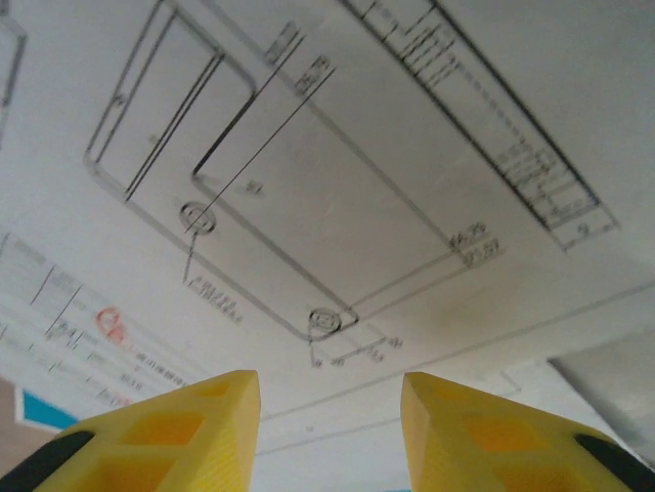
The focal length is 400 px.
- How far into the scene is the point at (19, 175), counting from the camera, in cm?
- Looks like 10.1 centimeters.
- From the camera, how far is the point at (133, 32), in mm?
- The camera is 70 millimeters from the point at (133, 32).
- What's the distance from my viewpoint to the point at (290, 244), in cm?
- It's 9.3 centimeters away.
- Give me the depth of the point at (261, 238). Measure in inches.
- Around 3.7 inches.
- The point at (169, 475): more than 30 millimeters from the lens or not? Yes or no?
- Yes.
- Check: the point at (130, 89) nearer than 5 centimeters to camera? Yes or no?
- No.
